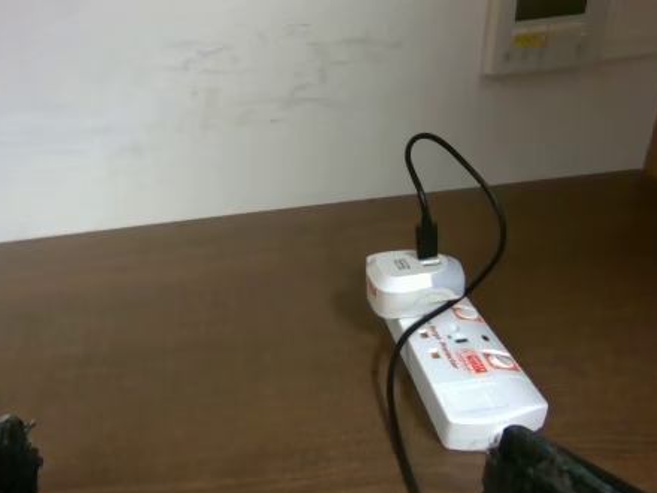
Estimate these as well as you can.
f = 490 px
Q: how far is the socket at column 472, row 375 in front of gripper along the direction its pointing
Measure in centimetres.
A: 17.9
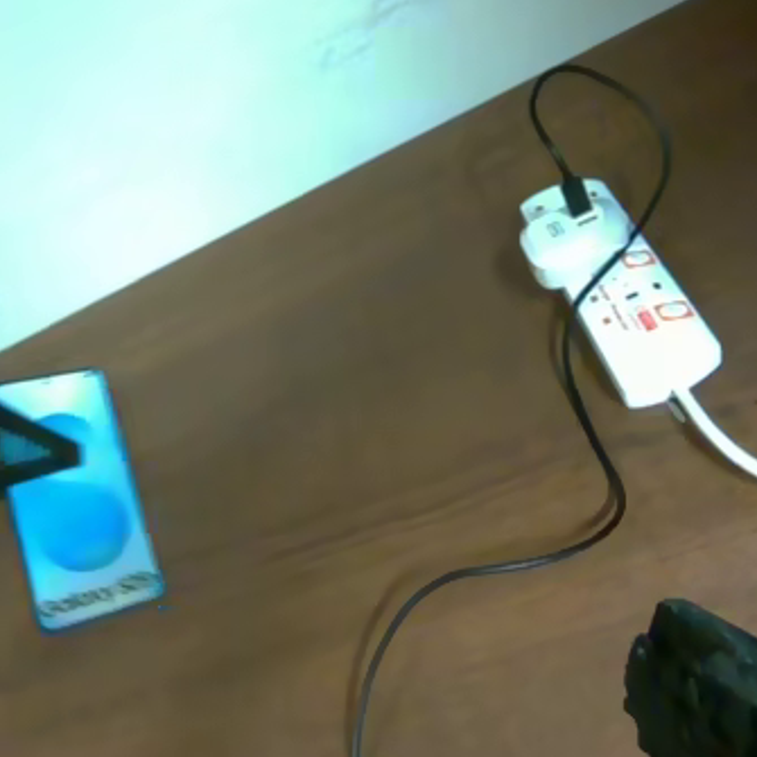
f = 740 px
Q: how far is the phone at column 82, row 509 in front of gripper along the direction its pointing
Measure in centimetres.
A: 30.0
